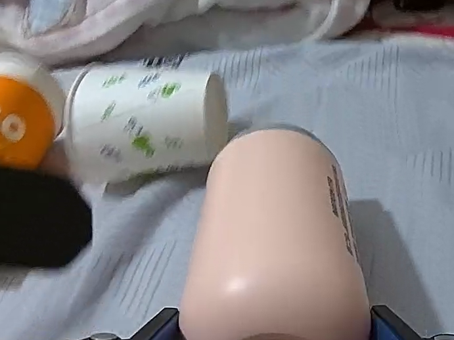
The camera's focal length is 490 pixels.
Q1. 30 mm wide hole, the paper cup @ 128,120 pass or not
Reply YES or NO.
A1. NO.

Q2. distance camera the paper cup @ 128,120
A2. 25.4 cm from the camera.

